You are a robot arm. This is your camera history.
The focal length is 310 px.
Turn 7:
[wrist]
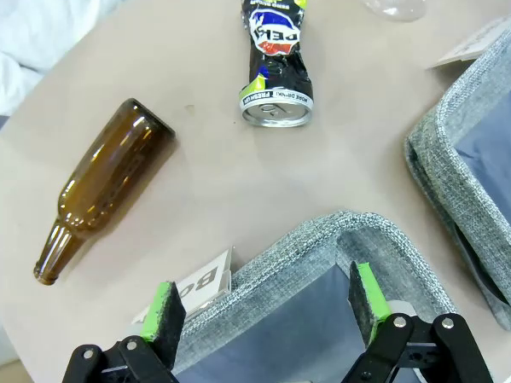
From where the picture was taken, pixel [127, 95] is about 11.1 inches away.
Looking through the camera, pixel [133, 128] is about 8.6 inches away.
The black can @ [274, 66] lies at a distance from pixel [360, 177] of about 4.4 inches.
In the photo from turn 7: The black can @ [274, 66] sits 8.3 inches from the camera.
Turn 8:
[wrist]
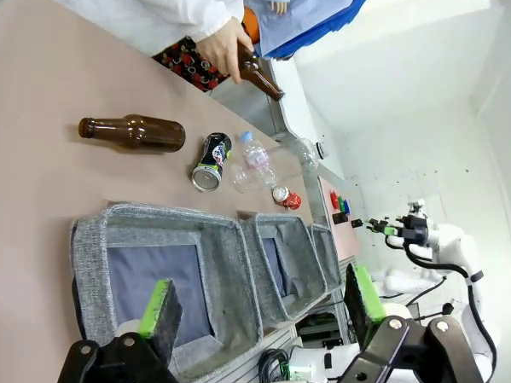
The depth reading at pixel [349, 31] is 79.3 inches.
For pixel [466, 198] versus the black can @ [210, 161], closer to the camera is the black can @ [210, 161].
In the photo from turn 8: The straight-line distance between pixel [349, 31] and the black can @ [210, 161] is 78.2 inches.
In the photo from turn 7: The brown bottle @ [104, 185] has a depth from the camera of 8.9 inches.
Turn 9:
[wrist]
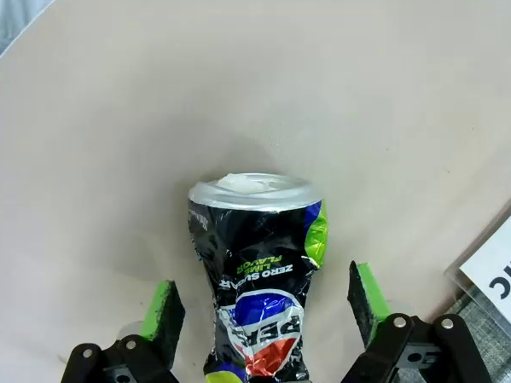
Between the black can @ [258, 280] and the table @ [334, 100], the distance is 3.9 inches.
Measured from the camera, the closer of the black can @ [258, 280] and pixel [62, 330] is the black can @ [258, 280].
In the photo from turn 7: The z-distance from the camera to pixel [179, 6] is 11.3 inches.
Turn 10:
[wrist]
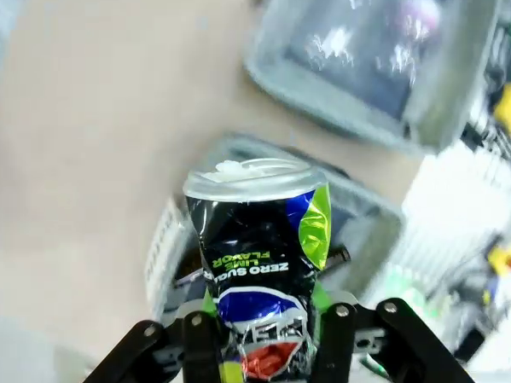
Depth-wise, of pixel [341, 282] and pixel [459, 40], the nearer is pixel [459, 40].
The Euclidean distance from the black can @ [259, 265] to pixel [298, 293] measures 0.7 inches.
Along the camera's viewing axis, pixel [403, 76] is 13.2 inches out.
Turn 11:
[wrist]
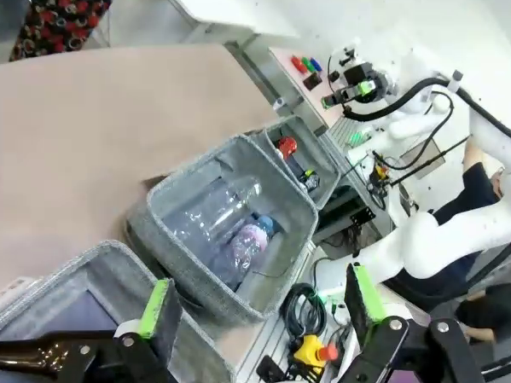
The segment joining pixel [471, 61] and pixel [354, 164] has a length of 79.6 inches.
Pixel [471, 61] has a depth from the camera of 93.0 inches.
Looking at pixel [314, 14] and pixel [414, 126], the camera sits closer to pixel [414, 126].
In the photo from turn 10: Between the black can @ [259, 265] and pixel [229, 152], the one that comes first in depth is the black can @ [259, 265].
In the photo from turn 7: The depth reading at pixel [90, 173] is 8.8 inches.
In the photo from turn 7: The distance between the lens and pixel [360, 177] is 9.6 inches.
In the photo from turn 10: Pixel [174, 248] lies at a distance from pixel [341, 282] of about 9.3 inches.
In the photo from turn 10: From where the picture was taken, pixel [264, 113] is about 13.7 inches away.
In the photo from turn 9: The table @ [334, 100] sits 6.1 inches from the camera.
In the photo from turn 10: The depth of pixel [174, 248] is 11.8 inches.
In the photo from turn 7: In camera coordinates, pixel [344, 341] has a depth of 8.9 inches.
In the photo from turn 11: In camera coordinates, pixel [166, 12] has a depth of 68.5 inches.
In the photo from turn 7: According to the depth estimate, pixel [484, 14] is 9.5 inches from the camera.
